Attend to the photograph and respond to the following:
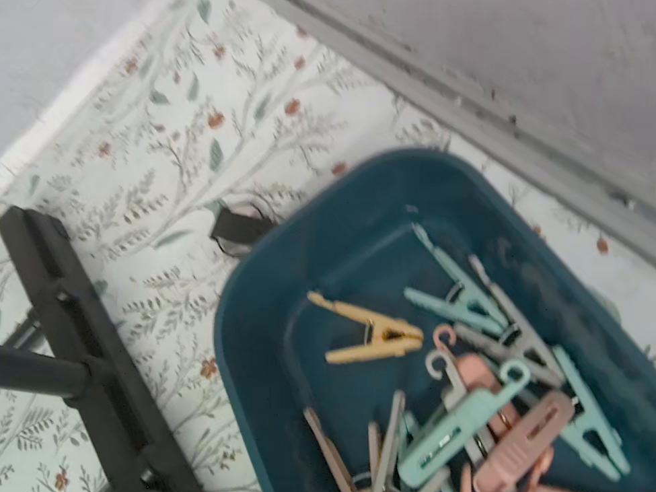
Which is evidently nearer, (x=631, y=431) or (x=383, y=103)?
(x=631, y=431)

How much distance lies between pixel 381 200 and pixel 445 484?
0.149 m

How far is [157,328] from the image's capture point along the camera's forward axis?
1.131 feet

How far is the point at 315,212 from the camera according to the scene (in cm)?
25.5

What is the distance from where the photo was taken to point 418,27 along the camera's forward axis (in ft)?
1.257

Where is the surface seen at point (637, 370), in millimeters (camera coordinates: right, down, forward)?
(121, 46, 175)

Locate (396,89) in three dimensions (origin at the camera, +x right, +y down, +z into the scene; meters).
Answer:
(0.051, -0.108, 0.342)

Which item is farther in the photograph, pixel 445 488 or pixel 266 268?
pixel 266 268

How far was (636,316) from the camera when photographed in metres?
0.235

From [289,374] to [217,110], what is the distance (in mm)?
238

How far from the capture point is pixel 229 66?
1.381ft

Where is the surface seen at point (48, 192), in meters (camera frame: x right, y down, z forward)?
(-0.280, -0.049, 0.454)

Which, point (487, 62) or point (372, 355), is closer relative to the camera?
point (372, 355)

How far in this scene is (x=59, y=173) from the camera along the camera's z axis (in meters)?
0.458

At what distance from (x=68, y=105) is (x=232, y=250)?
0.986 ft

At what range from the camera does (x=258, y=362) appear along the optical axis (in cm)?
26.3

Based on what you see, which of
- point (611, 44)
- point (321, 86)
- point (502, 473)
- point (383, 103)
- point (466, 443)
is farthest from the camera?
point (321, 86)

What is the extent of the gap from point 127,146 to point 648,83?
1.346 ft

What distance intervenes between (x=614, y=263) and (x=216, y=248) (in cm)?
26.5

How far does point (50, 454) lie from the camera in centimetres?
34.0

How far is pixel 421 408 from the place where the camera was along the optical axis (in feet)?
0.829

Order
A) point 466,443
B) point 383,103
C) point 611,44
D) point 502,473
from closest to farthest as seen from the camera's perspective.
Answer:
point 502,473 < point 466,443 < point 611,44 < point 383,103

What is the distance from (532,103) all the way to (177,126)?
30.1cm
